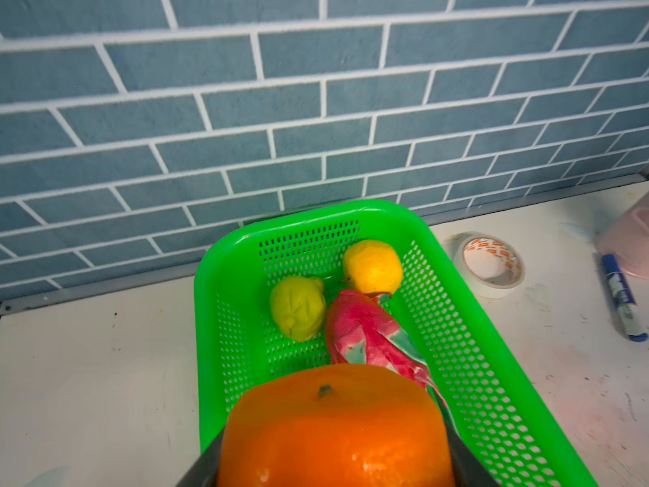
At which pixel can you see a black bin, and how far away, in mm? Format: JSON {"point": null, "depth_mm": null}
which is deeper the spot at (421, 46) or the spot at (227, 203)
Format: JSON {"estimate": "spot at (227, 203)"}
I need to know: is the spot at (268, 105) nearer the camera than the spot at (295, 257) is? Format: JSON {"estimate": true}
Nearer to camera: the spot at (56, 326), or the orange at (333, 429)? Format: JSON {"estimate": "orange at (333, 429)"}
